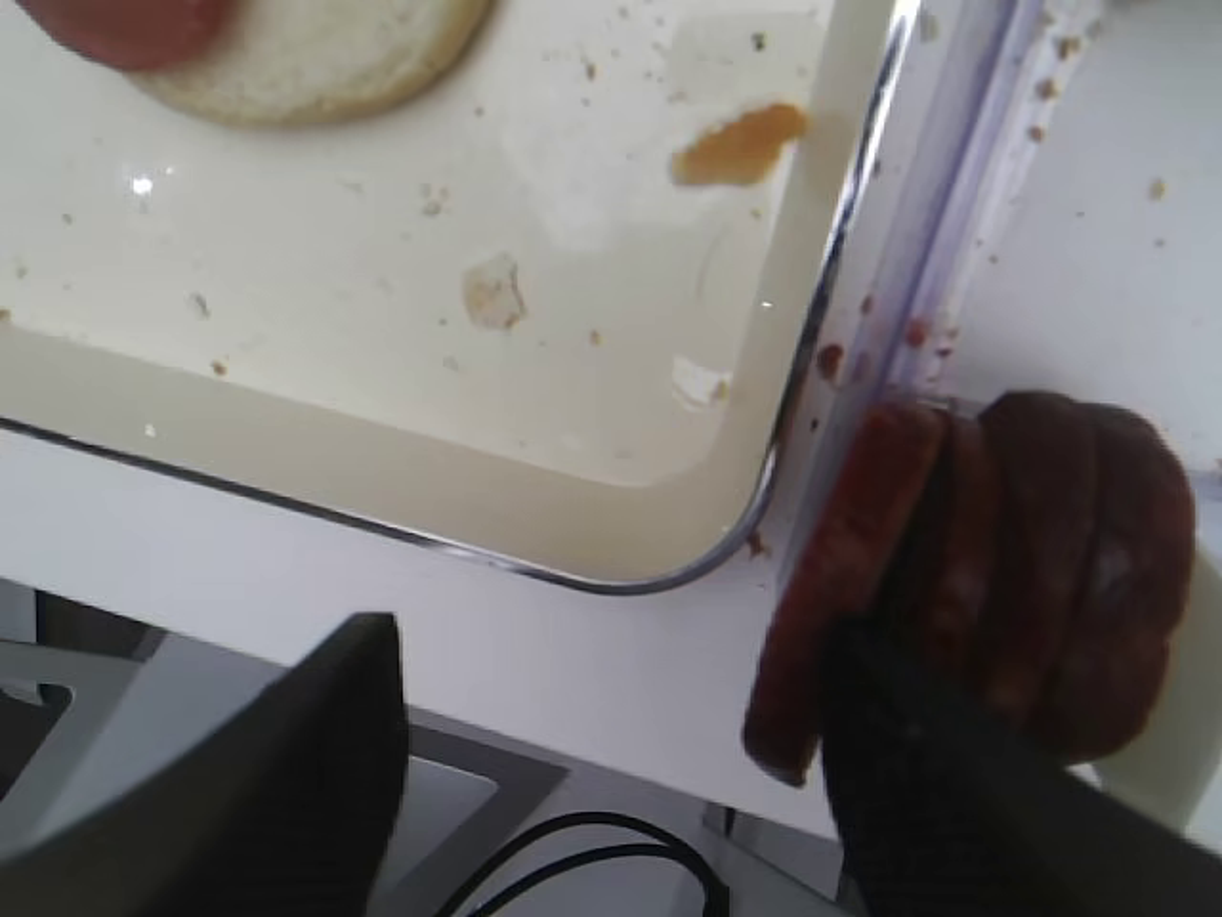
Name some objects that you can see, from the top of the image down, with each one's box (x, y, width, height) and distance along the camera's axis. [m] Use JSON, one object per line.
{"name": "cream enamel tray", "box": [0, 0, 916, 590], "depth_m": 0.179}
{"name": "bread bun", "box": [132, 0, 359, 126], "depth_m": 0.156}
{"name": "clear plastic tray", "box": [798, 0, 424, 850], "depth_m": 0.157}
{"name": "brown sausage", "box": [970, 392, 128, 334], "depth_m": 0.124}
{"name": "brown sausage", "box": [743, 405, 202, 380], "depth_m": 0.122}
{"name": "brown sausage", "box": [1027, 405, 168, 357], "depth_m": 0.123}
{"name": "brown sausage", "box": [873, 413, 80, 235], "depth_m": 0.123}
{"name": "brown sausage", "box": [901, 418, 100, 262], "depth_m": 0.120}
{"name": "white plate", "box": [1096, 554, 126, 277], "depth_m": 0.124}

